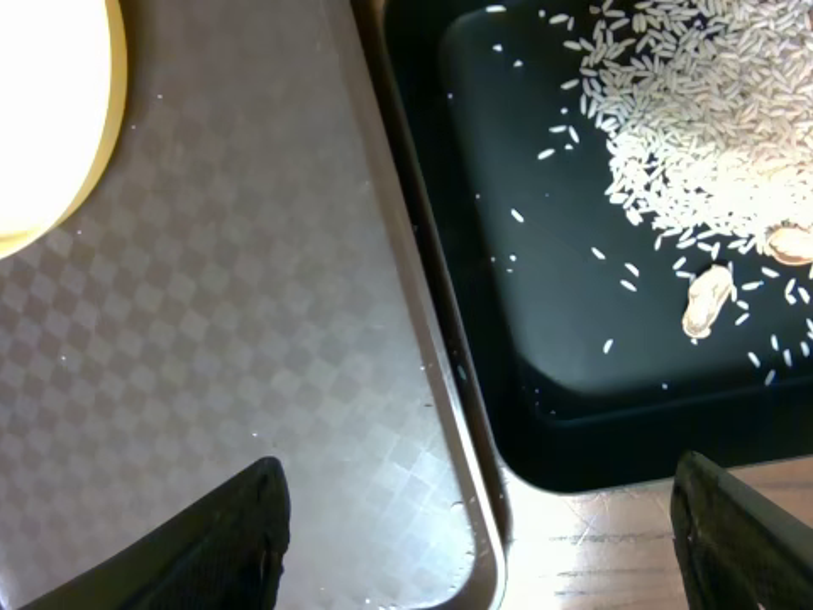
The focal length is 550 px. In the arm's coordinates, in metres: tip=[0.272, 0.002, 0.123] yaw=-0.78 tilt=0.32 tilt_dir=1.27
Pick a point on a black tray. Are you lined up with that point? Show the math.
Black tray: at (600, 414)
Going straight down, the gripper lands at: (519, 340)
Offset right in the picture ~ 0.034 m
Offset up in the picture ~ -0.030 m
Picture right, in the arm's axes = (cos(yaw), sin(yaw)) = (cos(-0.78), sin(-0.78)) = (0.711, -0.703)
Picture up, in the arm's axes = (-sin(yaw), cos(yaw)) = (0.703, 0.711)
Move = offset right * picture right + offset up * picture up = 0.034 * (0.711, -0.703) + (-0.030) * (0.703, 0.711) = (0.003, -0.045) m
Goal = tip + move = (0.272, 0.002) + (0.003, -0.045) = (0.275, -0.043) m
Length of the move = sqrt(0.003**2 + (-0.045)**2) = 0.045 m
Lined up (within 0.02 m)? 0.045 >= 0.02, so no
